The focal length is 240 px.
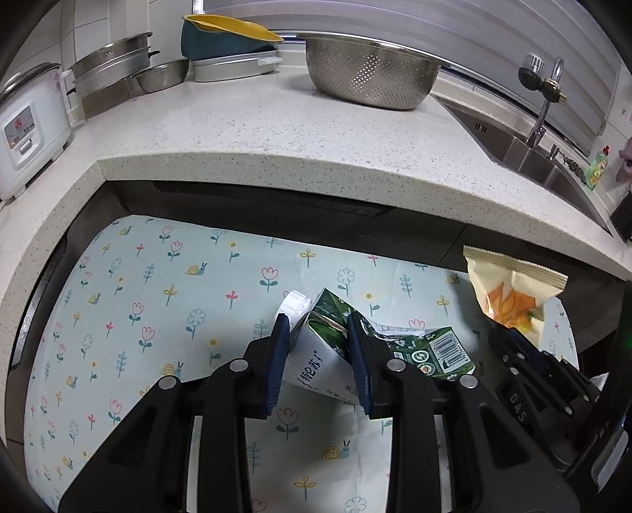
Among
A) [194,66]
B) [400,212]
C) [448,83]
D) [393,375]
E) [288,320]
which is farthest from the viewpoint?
[448,83]

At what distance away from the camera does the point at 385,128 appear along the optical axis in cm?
27.4

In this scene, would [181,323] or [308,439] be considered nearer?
[308,439]

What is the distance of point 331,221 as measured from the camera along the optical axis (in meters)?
0.25

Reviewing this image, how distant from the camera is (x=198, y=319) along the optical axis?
180 millimetres

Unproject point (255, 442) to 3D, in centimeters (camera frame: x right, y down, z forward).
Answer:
(-4.2, 12.8, 12.6)

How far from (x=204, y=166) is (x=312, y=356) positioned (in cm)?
21.4

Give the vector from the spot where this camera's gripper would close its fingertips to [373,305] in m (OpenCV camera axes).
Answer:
(0.048, 0.007, 0.069)

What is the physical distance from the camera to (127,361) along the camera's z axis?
0.15 metres

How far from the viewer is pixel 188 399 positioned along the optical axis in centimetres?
6.3

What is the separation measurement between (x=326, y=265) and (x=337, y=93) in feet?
0.95

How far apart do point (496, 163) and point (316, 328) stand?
361 mm

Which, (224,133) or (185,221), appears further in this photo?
(185,221)

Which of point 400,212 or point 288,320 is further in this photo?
point 400,212

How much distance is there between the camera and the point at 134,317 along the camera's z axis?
17.3cm

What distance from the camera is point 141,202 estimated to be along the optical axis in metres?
0.27

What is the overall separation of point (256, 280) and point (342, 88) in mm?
318

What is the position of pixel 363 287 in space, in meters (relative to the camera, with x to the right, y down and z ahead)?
(0.041, 0.028, 0.210)

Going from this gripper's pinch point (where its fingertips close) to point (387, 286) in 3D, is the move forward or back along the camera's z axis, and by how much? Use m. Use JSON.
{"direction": "forward", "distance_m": 0.082}

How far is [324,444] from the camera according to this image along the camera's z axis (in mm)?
129

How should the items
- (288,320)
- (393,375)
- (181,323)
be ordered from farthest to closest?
(181,323) > (288,320) > (393,375)

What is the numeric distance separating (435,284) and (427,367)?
0.11 metres

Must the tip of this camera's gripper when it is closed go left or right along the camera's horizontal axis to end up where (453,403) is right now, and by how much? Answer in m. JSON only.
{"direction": "right", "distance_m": 0.045}

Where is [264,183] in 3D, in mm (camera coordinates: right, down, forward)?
(-53, -74, 234)

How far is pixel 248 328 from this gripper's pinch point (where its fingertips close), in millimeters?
77

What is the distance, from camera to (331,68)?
29.3 centimetres

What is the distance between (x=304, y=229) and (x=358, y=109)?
209 millimetres
